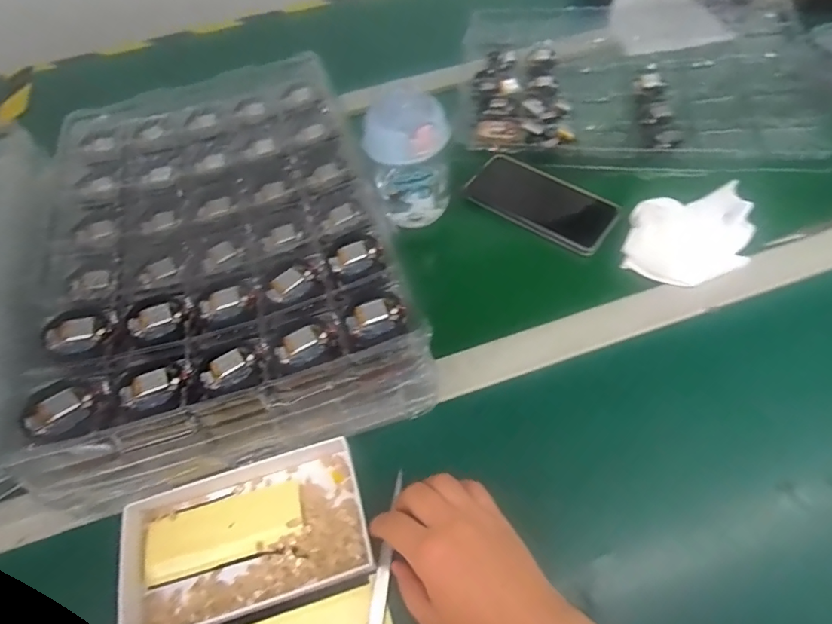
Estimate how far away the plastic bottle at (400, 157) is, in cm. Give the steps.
Opposite edges: (406, 86), (405, 228)
True size: about 14.4 cm
Size in the image = sqrt((406 - 405)^2 + (228 - 86)^2) = 142 px
Focal length: about 490 px
Depth = focal length * true size / size in the image = 490 * 14.4 / 142 = 49.7 cm
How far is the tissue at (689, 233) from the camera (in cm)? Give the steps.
Opposite edges: (622, 258), (756, 229)
True size: about 14.0 cm
Size in the image = sqrt((756 - 622)^2 + (258 - 229)^2) = 137 px
Depth = focal length * true size / size in the image = 490 * 14.0 / 137 = 50.1 cm
